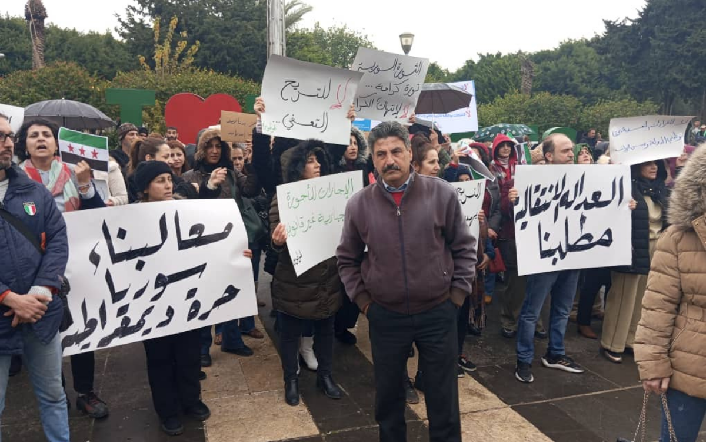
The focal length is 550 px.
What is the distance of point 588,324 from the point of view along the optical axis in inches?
214

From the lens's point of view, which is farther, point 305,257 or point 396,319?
point 305,257

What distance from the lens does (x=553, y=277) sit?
4391 millimetres

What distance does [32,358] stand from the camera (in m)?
2.80

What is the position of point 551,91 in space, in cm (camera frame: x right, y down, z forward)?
(1850, -1203, 5088)

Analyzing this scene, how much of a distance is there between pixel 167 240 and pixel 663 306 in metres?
2.76

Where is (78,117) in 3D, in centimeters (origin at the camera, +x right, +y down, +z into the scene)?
(-426, -160, 847)

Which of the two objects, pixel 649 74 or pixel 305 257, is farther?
pixel 649 74

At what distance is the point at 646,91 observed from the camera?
37.0m

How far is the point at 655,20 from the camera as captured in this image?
1433 inches

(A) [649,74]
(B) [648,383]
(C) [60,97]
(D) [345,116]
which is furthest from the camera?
(A) [649,74]

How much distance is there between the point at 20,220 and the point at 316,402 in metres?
2.26

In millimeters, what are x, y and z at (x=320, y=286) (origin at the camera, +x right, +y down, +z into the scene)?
(-227, 465, 3873)

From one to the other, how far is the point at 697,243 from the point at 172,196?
2.99 metres

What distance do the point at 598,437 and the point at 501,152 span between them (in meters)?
2.84

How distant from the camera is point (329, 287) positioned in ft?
12.8

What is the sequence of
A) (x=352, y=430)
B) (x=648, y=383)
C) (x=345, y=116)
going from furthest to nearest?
(x=345, y=116) → (x=352, y=430) → (x=648, y=383)

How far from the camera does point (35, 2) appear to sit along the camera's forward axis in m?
27.0

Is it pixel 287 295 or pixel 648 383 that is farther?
pixel 287 295

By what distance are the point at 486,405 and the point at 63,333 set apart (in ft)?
9.21

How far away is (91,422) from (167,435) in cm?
60

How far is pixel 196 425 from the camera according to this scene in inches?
142

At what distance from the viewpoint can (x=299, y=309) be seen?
3822mm
